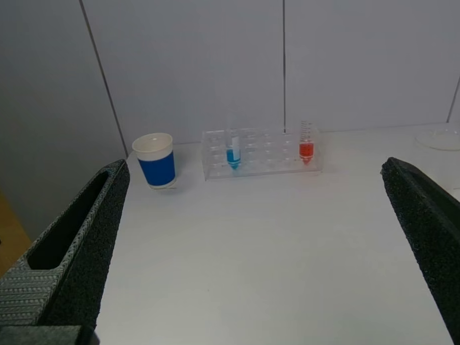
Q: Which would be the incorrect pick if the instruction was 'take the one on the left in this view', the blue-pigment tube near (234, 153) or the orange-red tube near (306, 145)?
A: the orange-red tube
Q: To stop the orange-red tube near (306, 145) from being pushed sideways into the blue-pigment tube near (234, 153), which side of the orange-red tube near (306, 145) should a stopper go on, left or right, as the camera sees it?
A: left
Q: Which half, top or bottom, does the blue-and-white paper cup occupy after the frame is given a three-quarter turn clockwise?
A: bottom
